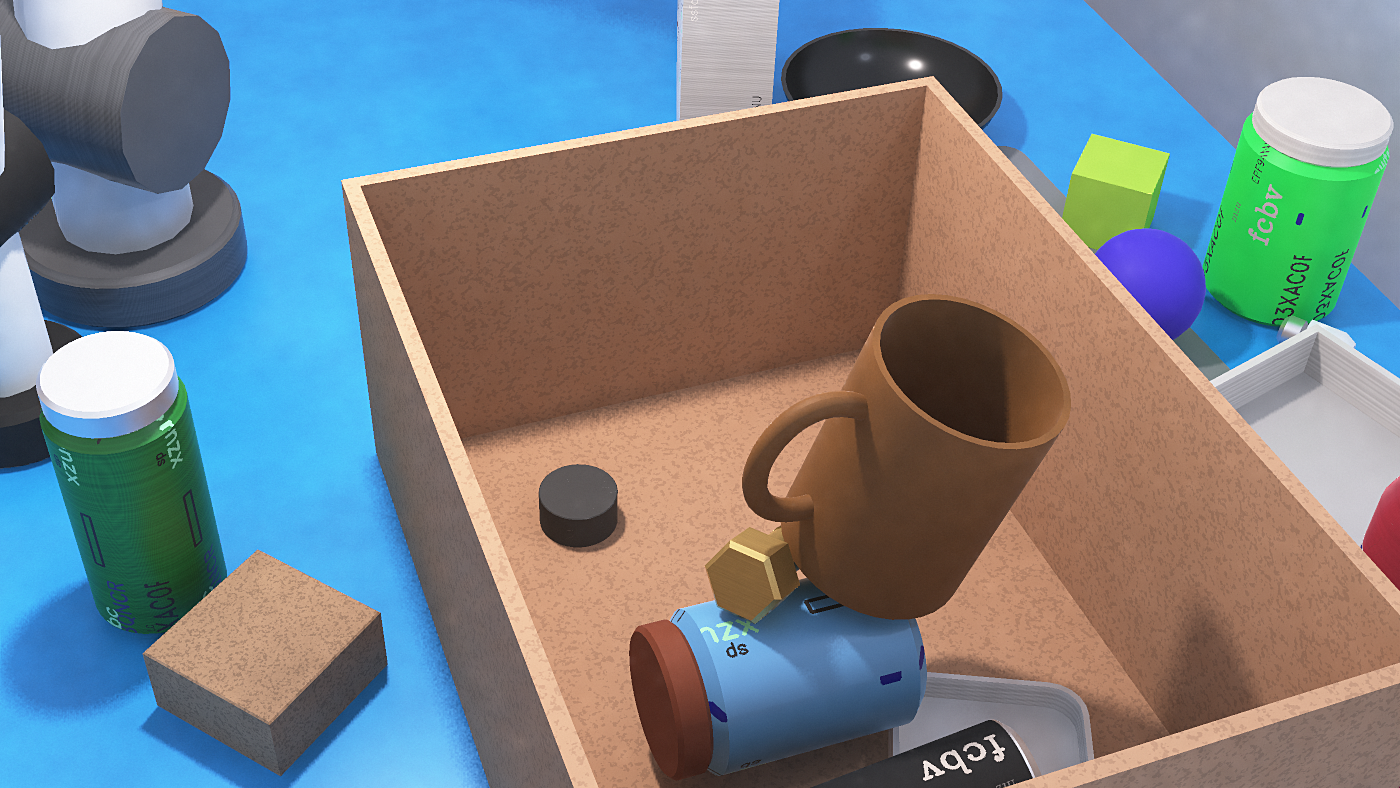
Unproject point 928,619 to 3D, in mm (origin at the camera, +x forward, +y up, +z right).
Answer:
(798, -107, 108)

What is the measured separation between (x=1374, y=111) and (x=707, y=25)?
1.211ft

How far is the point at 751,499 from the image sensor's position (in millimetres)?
650

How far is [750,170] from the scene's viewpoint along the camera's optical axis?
32.88 inches

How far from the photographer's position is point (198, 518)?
2.466 feet

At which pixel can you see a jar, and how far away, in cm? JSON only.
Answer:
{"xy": [131, 478], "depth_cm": 71.0}

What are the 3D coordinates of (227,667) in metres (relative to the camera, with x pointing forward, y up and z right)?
(0.720, -0.117, -0.202)

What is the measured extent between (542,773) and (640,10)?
778 mm

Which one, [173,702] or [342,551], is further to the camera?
[342,551]

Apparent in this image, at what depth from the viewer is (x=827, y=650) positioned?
0.681 meters

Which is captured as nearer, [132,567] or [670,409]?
[132,567]

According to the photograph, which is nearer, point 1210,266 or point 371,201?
point 371,201

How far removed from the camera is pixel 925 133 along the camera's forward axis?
854 millimetres

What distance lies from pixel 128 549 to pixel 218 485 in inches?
4.75

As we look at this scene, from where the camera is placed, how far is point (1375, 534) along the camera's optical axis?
0.674 metres

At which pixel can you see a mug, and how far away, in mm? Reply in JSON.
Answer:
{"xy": [904, 471], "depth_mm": 625}

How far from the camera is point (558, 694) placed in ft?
1.797

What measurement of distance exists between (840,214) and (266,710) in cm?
38.1

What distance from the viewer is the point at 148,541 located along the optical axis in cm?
73.5
